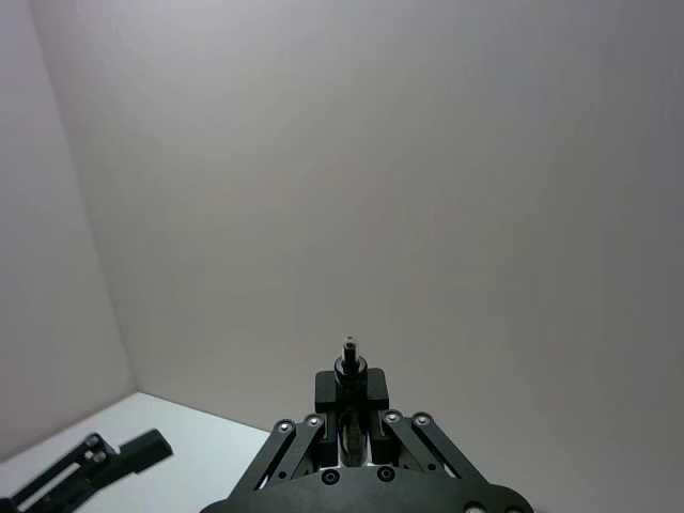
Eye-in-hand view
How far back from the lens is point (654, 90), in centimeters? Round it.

33cm

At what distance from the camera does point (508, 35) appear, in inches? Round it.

15in

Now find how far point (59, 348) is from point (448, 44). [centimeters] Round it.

79cm

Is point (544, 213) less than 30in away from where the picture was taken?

Yes

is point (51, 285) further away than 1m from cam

No

